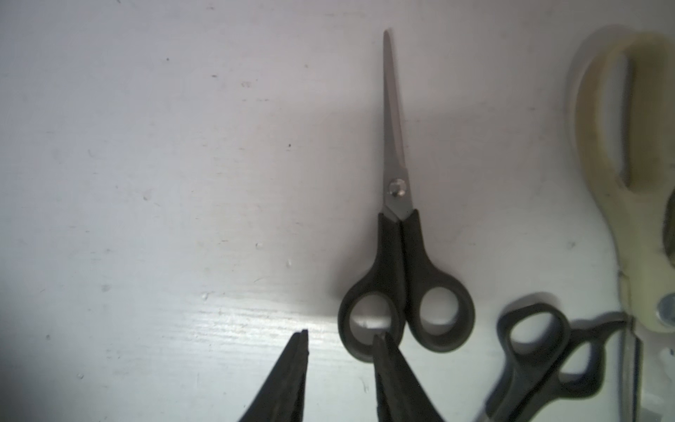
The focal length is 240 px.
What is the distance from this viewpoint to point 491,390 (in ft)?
0.40

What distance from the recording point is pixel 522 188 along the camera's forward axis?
10.9cm

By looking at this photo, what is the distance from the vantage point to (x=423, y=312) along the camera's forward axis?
0.12 meters

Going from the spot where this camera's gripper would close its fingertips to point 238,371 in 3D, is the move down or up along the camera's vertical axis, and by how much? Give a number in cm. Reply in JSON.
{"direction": "down", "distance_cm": 2.7}

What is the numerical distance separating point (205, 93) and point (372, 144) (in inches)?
3.10

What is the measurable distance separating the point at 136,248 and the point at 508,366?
0.628 feet

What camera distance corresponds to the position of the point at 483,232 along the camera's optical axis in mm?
112

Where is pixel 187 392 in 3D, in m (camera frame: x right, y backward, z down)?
(-0.077, -0.123, 0.088)

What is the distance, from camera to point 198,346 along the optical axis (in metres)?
0.12

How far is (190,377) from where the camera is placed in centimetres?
12.2

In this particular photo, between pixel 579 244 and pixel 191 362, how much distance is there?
0.20 meters

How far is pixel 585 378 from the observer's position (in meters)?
0.12

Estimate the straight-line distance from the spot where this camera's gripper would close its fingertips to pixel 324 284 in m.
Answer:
0.03

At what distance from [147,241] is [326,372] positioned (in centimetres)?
10.7

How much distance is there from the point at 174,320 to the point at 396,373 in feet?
0.36

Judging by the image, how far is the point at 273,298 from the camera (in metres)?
0.12

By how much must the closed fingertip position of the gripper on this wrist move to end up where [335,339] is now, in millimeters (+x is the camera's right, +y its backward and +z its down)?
(-1, -24, 10)

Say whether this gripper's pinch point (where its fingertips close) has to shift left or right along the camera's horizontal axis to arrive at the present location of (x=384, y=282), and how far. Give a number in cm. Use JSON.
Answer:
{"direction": "right", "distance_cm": 2.2}

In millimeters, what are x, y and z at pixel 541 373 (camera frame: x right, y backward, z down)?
(97, -112, 72)

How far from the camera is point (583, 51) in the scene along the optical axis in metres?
0.10

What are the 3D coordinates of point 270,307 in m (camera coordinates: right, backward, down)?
(-0.032, -0.117, 0.045)
